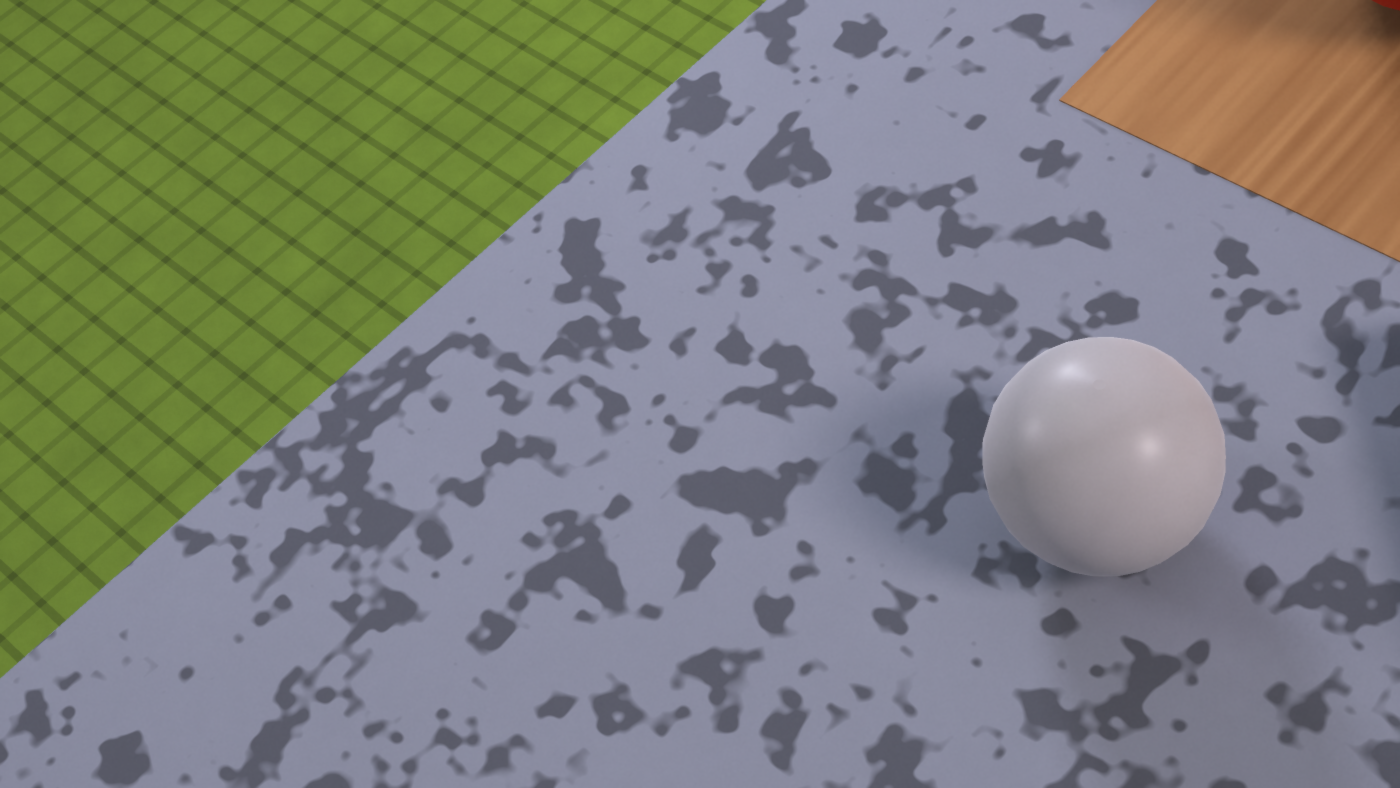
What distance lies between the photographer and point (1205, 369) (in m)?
0.385

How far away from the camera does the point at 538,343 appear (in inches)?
16.41

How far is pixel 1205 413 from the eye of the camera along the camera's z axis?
34.2 cm

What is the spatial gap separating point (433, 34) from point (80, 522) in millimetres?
541

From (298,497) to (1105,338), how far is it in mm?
156

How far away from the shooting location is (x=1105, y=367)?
0.340m

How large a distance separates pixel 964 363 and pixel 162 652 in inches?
6.17

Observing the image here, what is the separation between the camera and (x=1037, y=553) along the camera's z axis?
1.151 feet

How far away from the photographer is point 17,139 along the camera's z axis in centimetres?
188.0

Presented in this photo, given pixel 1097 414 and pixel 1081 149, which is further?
pixel 1081 149

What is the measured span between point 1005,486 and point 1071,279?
7.2cm

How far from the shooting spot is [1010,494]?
34.5cm

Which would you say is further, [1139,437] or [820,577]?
[820,577]

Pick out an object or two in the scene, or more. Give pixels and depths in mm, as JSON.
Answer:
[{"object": "ball", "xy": [1104, 456], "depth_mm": 334}]

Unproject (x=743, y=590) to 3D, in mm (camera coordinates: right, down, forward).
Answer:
(8, 35, 374)

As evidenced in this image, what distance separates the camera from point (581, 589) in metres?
0.380

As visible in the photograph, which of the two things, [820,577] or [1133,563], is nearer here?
[1133,563]

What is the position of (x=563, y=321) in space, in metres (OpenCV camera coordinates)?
(-0.027, -0.014, 0.419)
